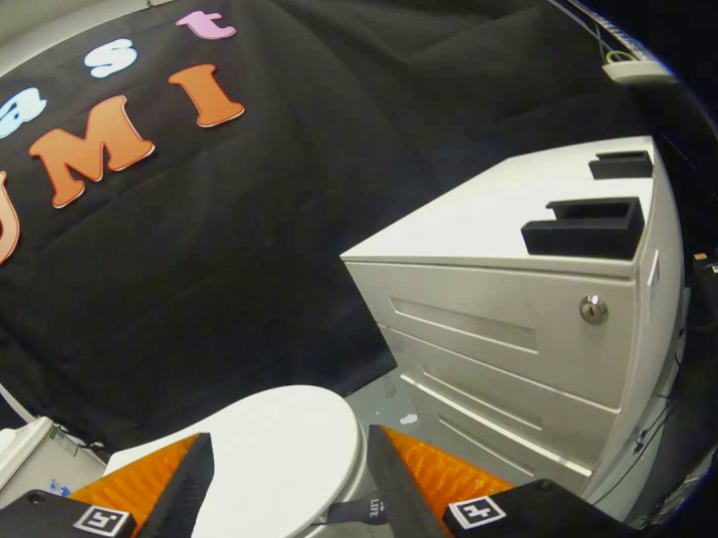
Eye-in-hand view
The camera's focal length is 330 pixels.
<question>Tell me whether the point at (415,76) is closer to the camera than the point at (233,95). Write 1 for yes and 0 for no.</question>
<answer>0</answer>
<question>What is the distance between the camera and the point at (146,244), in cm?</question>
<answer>83.7 cm</answer>
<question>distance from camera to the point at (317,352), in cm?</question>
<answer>114.8 cm</answer>
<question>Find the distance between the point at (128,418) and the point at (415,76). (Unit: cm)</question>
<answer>183.9 cm</answer>
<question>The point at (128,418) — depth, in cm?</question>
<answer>87.5 cm</answer>
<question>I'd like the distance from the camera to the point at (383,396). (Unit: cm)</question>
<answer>102.8 cm</answer>
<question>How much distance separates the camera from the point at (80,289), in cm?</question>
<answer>75.3 cm</answer>
